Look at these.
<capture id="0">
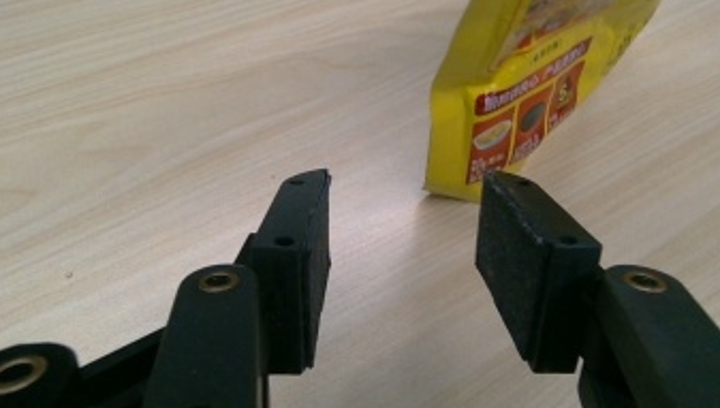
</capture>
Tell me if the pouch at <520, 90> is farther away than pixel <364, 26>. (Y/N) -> N
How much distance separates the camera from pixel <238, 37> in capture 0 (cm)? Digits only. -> 22.0
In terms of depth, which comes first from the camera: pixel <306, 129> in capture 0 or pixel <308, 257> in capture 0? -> pixel <308, 257> in capture 0
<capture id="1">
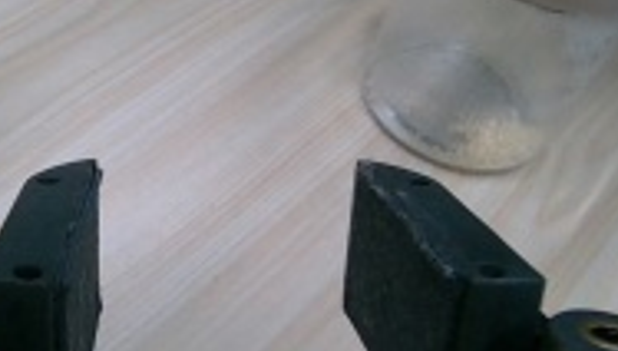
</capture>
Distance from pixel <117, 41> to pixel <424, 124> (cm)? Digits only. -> 12.7
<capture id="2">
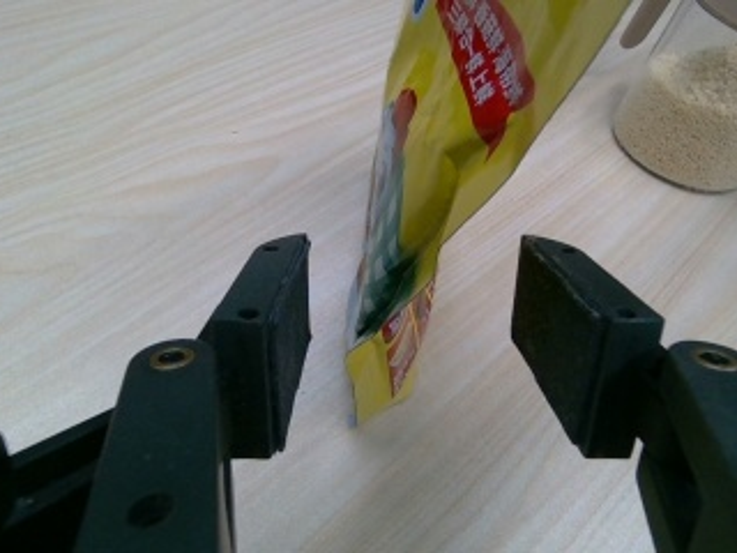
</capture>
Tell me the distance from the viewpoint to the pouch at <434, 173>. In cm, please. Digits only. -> 8.4
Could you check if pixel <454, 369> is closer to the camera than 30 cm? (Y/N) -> Y
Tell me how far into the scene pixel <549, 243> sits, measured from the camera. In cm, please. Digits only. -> 10.3
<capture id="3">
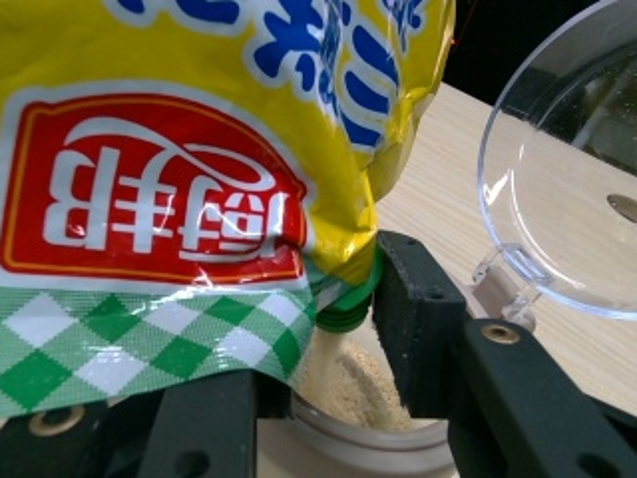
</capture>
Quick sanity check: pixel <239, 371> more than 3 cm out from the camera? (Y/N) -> Y
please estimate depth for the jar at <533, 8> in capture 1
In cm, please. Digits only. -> 24.3
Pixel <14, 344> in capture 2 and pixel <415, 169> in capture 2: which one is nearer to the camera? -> pixel <415, 169> in capture 2
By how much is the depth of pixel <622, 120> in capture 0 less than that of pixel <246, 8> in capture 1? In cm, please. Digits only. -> 13.4
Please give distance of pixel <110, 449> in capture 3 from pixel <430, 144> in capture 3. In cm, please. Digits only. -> 41.3
